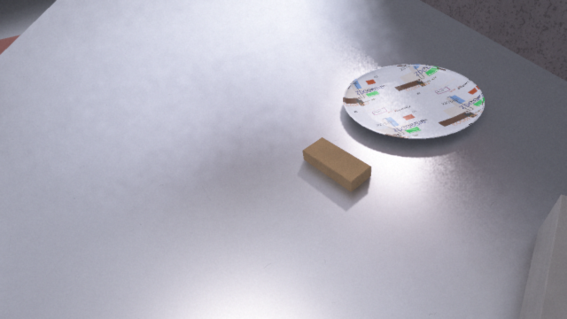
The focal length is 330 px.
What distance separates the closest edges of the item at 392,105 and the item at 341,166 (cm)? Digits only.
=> 5
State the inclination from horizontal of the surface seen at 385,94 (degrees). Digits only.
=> 0
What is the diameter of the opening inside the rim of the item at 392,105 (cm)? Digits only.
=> 18
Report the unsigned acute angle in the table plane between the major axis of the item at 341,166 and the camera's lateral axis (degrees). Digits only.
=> 51
